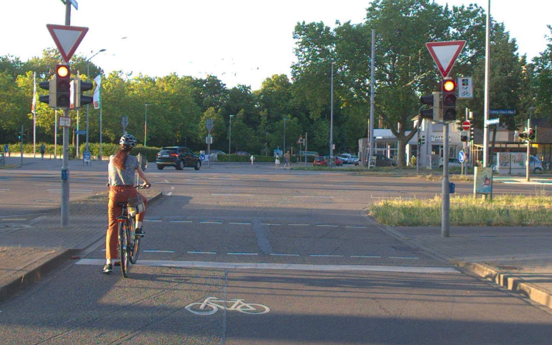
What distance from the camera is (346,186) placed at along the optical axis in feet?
102

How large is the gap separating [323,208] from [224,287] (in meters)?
12.3

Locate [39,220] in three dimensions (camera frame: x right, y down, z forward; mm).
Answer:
(-5329, 1020, 15358)

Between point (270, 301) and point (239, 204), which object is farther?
point (239, 204)

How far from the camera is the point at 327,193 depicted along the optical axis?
87.3 feet

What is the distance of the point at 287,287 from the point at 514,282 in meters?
2.94

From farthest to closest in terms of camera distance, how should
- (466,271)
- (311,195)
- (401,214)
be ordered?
(311,195) → (401,214) → (466,271)

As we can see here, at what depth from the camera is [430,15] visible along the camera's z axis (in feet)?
223

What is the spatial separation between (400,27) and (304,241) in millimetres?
52650

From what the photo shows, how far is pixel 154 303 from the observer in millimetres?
7380

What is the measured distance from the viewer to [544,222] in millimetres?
16844

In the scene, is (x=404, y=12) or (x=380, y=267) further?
(x=404, y=12)

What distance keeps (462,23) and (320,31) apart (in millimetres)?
13856

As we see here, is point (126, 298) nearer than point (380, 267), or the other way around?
point (126, 298)

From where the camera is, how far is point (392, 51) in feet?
223

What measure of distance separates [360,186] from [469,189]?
4.75m

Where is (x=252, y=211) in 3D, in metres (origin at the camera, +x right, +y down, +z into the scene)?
(-0.65, 1.02, 18.73)

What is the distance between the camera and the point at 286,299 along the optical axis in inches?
307

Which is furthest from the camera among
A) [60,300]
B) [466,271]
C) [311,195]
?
[311,195]

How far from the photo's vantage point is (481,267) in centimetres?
1003

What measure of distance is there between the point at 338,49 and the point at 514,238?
2058 inches

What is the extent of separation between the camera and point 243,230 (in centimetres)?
1447

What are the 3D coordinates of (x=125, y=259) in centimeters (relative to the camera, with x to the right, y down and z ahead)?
(-188, 103, 857)
